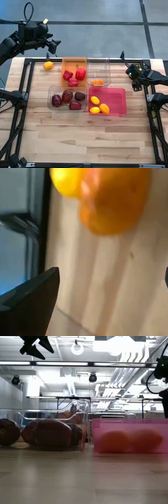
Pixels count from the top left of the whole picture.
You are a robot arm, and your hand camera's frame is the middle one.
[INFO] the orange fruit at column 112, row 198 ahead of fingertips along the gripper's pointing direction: 4 centimetres.
